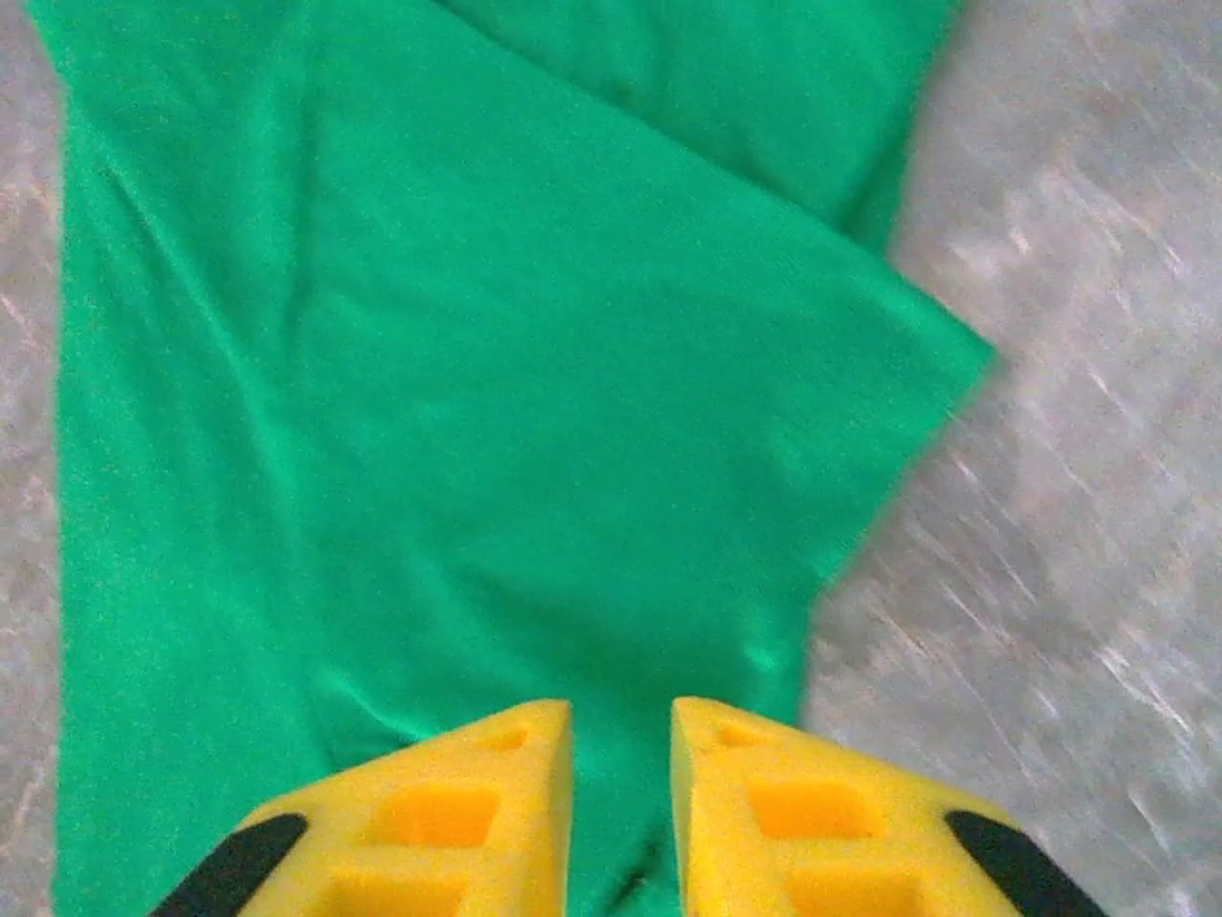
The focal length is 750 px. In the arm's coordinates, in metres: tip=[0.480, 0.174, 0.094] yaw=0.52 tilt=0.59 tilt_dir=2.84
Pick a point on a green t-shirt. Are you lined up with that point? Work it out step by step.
Green t-shirt: at (438, 383)
Where the gripper would land: (757, 608)
Error right in the picture ~ -0.079 m
Error up in the picture ~ 0.047 m
Picture right, in the arm's axes = (cos(yaw), sin(yaw)) = (cos(0.52), sin(0.52)) = (0.868, 0.497)
Picture up, in the arm's axes = (-sin(yaw), cos(yaw)) = (-0.497, 0.868)
Move = error right * picture right + error up * picture up = -0.079 * (0.868, 0.497) + 0.047 * (-0.497, 0.868) = (-0.092, 0.002) m
Goal = tip + move = (0.480, 0.174) + (-0.092, 0.002) = (0.388, 0.176) m
Length of the move = sqrt((-0.092)**2 + 0.002**2) = 0.092 m
Lined up (within 0.02 m)? 0.092 >= 0.02, so no
